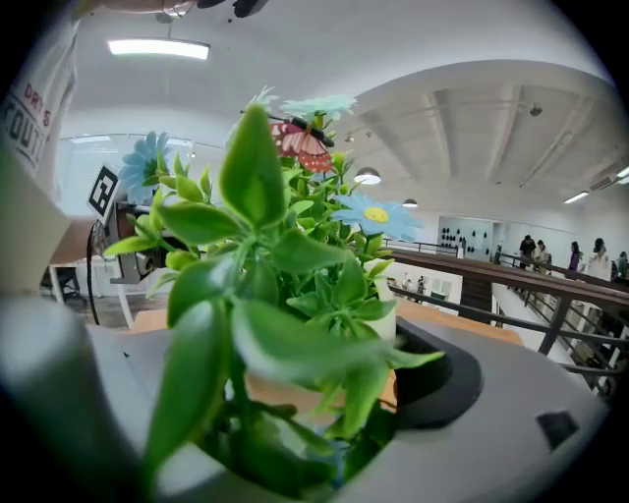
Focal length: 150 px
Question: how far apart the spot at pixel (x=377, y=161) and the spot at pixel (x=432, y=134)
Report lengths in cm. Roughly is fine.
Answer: 190 centimetres.

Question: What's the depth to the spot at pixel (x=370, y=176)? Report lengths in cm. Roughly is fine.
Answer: 247 centimetres.

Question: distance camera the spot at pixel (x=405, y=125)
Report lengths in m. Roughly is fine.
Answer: 2.46 metres.

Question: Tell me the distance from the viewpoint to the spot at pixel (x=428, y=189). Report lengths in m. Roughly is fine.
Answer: 4.50 metres.

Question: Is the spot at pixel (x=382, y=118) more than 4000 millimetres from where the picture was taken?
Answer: No.

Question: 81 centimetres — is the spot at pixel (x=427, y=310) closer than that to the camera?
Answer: Yes.

